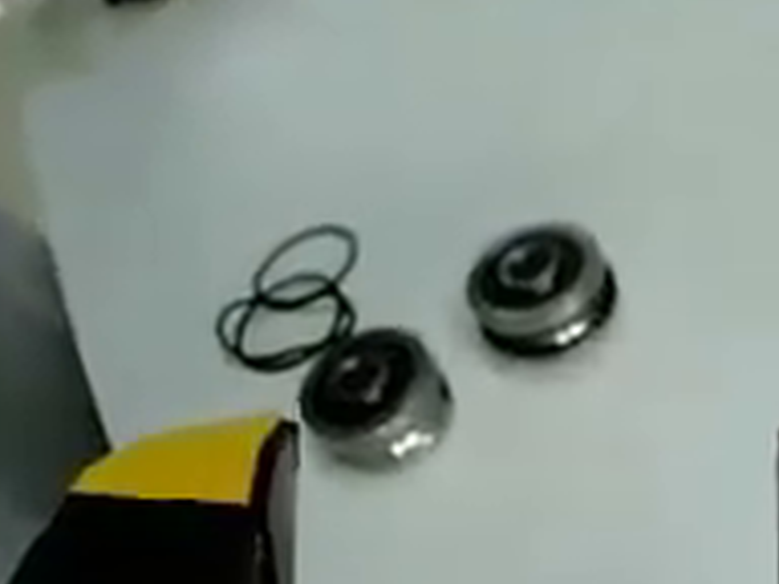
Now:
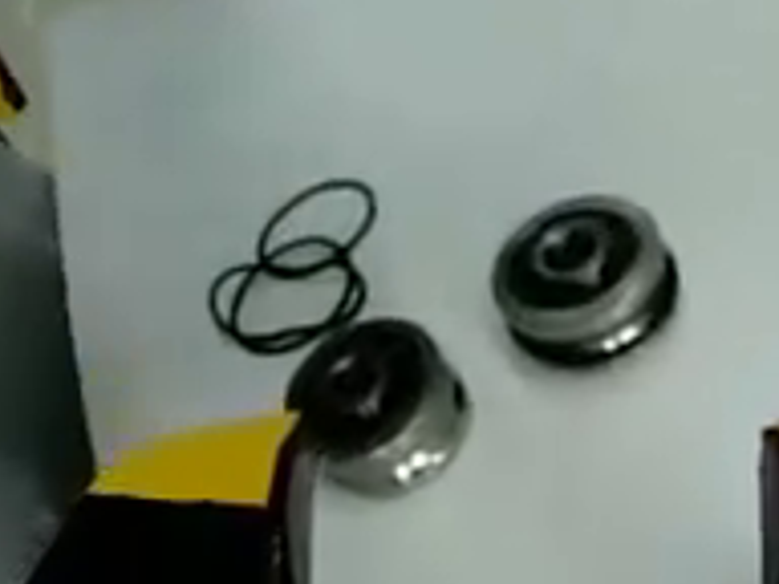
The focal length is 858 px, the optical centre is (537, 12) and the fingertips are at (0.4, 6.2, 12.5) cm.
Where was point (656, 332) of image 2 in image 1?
[600, 327]
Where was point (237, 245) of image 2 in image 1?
[235, 283]
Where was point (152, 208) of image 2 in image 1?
[147, 258]
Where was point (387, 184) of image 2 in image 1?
[364, 227]
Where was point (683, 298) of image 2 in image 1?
[620, 299]
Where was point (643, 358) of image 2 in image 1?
[591, 350]
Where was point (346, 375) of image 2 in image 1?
[352, 372]
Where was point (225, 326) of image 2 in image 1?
[231, 349]
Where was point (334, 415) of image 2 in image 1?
[339, 403]
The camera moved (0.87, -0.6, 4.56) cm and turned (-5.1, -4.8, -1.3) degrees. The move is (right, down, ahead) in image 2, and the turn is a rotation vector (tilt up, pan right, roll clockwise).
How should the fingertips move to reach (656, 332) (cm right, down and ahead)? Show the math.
Same point in image 1: (600, 327)
Lens distortion: noticeable, but triangulation still works here
With the camera's turn undone = (600, 327) rotated by (5.1, 4.8, 1.3) degrees = (664, 247)
Parallax in y = 247 − 332 = -85 px
Pixels from centre = 247 − 12 = 235 px
Depth = (focal length × move down − pixels from centre × move ahead) / parallax = (858 × (-0.6) − 235 × 4.56) / (-85) = (-514.8 − 1071.6) / (-85) = -1586.4 / (-85) = 18.7 cm
Right of the camera ≈ 2.7 cm
Down from the camera ≈ 7.3 cm
Offset = (right, down, depth) − fingertips = (2.7, 7.3, 18.7) − (0.4, 6.2, 12.5) = (2.3, 1.1, 6.2) cm
Between the fingers? no
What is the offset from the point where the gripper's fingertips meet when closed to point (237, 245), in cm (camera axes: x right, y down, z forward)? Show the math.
Same point in image 1: (235, 283)
Lens distortion: too large to triangulate
Depth ≈ 27.6 cm
Right of the camera ≈ -10.4 cm
Down from the camera ≈ 8.1 cm
Offset = (right, down, depth) − fingertips = (-10.4, 8.1, 27.6) − (0.4, 6.2, 12.5) = (-10.8, 1.9, 15.1) cm
Between the fingers? no
